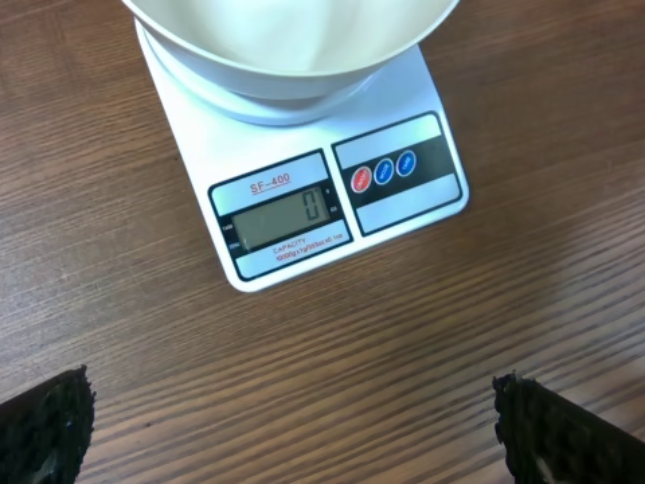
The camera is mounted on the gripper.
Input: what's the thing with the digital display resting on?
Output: a brown wooden table
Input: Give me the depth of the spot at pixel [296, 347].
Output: 255 millimeters from the camera.
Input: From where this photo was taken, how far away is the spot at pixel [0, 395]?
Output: It's roughly 224 millimeters from the lens.
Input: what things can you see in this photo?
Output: there's a white bowl on a white digital kitchen scale, a brown wooden tabletop, and two black gripper fingers at the bottom edges.
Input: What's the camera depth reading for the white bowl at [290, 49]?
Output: The depth is 240 millimeters.
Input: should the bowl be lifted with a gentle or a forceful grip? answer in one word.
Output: gentle
